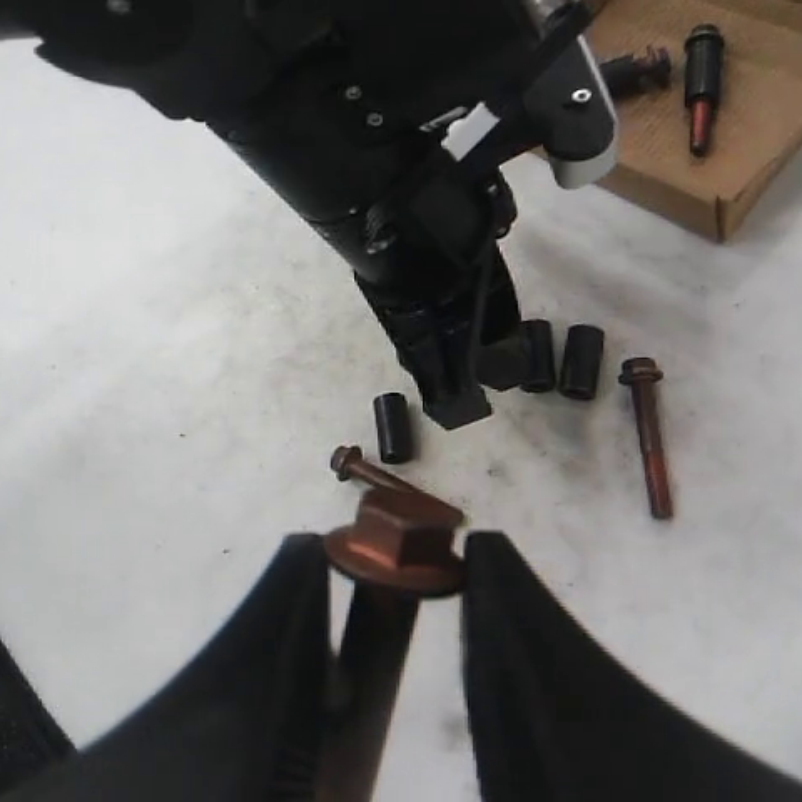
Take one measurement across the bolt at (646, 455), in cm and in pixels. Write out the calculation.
True span ≈ 7.2 cm
Opposite edges: (639, 357), (650, 511)
Span in the image = sqrt((650 - 639)^2 + (511 - 357)^2) = 154 px
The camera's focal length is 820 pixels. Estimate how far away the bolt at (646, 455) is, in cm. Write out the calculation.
Distance = focal length * true span / span in the image = 820 * 7.2 / 154 = 38.3 cm
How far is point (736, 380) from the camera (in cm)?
38.6
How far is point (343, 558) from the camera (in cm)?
11.3
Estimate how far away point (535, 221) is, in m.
0.456
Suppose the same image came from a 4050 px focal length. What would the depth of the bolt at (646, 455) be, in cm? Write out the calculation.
Distance = focal length * true span / span in the image = 4050 * 7.2 / 154 = 189.4 cm
